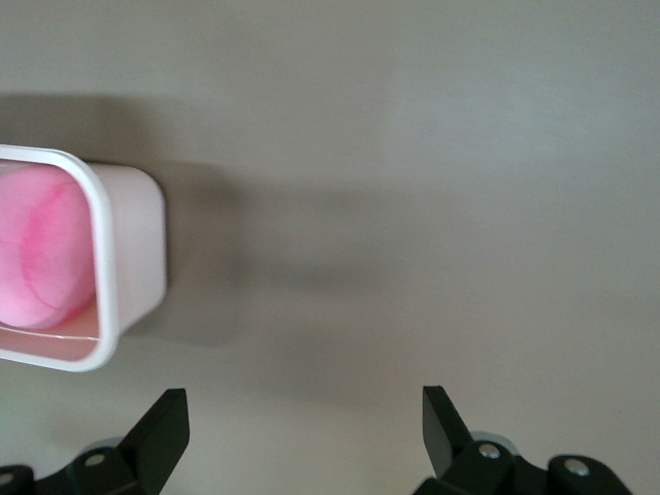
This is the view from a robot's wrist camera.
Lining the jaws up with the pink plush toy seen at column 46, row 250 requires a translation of 28.4 centimetres to the left and 3.0 centimetres up.
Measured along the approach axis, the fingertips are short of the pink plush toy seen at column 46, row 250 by 25.5 centimetres.
